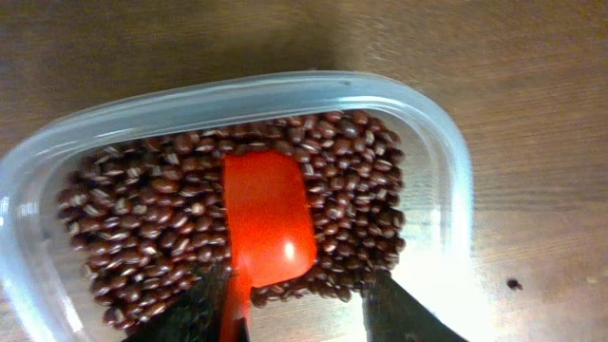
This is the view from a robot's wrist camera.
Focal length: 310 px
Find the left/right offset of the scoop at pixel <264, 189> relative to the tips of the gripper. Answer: Left 1.4 centimetres
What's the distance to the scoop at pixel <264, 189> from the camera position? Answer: 11.4 centimetres
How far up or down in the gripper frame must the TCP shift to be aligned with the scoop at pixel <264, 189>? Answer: Up 1.7 centimetres
